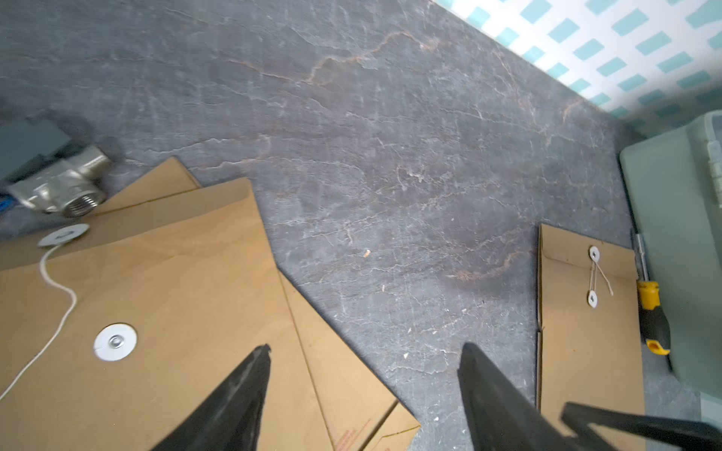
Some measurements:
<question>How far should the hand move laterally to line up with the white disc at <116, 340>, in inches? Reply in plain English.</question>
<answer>I need to move sideways to line up with the white disc at <116, 340>, and the move is 7.2in left.</answer>
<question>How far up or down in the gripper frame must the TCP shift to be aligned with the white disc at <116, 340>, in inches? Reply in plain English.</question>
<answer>The up/down offset of the white disc at <116, 340> from the tool axis, in the tool frame, is 2.8in down.</answer>
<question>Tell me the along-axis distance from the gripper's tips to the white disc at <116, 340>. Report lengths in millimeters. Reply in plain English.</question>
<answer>The white disc at <116, 340> lies ahead of the gripper tips, along the gripper axis, by 66mm.</answer>
